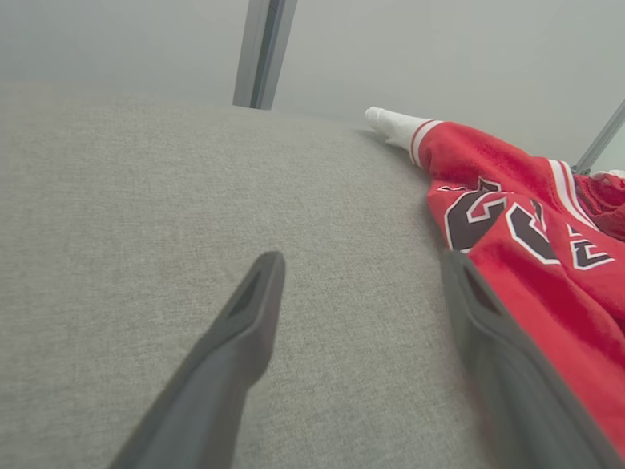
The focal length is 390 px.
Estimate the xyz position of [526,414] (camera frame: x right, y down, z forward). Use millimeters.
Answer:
(33, 29, 57)

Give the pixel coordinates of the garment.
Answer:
[578,280]

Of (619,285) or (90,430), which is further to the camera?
(619,285)

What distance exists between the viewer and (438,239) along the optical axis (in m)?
0.270

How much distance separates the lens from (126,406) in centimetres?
14.2

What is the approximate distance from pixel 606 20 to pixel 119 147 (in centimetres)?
98.7

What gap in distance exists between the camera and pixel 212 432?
0.066 metres

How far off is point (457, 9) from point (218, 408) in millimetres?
793

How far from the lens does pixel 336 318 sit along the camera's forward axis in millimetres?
192

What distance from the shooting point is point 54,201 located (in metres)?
0.207

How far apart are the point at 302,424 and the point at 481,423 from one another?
0.272ft

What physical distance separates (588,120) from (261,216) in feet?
3.497

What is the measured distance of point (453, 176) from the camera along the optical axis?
1.016 ft

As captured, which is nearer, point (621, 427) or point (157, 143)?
point (621, 427)

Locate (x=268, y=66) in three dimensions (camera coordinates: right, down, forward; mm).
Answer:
(-72, -277, 664)

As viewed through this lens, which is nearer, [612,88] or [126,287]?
[126,287]

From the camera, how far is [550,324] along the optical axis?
0.631 ft

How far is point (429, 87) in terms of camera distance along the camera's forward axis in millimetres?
765
